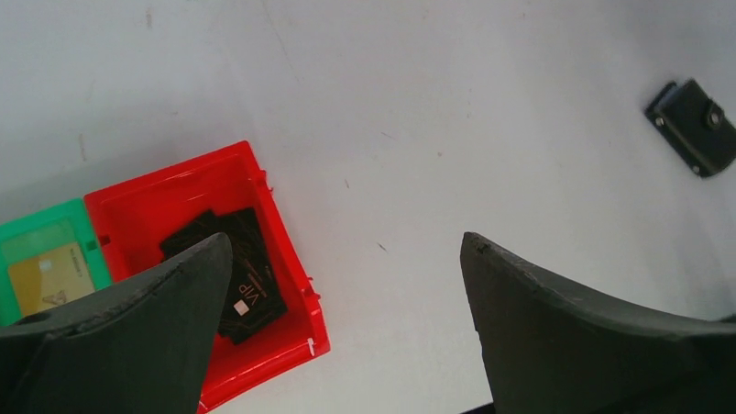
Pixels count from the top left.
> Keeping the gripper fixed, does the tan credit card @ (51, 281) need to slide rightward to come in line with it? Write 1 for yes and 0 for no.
1
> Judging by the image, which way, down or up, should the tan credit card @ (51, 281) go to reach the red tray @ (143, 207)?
up
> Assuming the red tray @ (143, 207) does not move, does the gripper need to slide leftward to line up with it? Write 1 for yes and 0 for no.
1
